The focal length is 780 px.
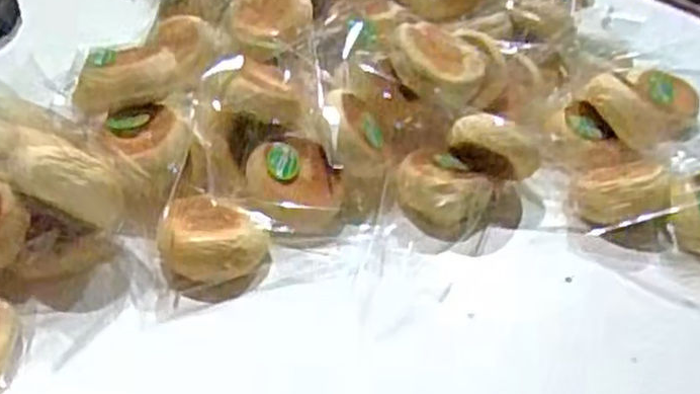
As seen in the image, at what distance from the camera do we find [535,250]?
0.745 m

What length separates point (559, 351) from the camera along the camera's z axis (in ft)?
2.190

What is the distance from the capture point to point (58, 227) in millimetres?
626

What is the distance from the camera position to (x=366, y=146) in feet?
2.391

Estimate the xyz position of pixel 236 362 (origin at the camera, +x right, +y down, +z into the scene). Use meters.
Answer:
(-0.091, 0.131, 0.604)

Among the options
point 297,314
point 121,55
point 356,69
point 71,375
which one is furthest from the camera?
point 356,69

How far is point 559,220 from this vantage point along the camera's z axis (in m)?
0.785

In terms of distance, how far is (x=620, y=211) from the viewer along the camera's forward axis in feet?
2.488

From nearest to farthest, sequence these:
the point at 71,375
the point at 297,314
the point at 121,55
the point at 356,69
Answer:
the point at 71,375
the point at 297,314
the point at 121,55
the point at 356,69

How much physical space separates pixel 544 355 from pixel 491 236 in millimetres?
130

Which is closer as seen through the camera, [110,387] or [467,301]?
[110,387]

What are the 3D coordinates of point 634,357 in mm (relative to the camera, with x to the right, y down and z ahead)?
(244, 139, 681)

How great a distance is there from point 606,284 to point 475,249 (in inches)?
4.91

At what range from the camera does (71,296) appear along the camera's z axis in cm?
63.7

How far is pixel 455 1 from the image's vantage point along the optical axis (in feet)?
3.086

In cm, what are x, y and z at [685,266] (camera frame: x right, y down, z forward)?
(31.5, 6.8, 75.8)

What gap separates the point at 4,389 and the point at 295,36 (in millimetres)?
473

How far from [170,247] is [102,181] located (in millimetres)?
81

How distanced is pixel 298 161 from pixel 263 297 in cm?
12.9

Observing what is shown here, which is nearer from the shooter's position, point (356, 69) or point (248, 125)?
point (248, 125)

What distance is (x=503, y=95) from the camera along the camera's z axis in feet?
2.734

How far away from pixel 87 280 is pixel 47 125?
0.445 feet

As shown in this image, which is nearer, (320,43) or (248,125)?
(248,125)
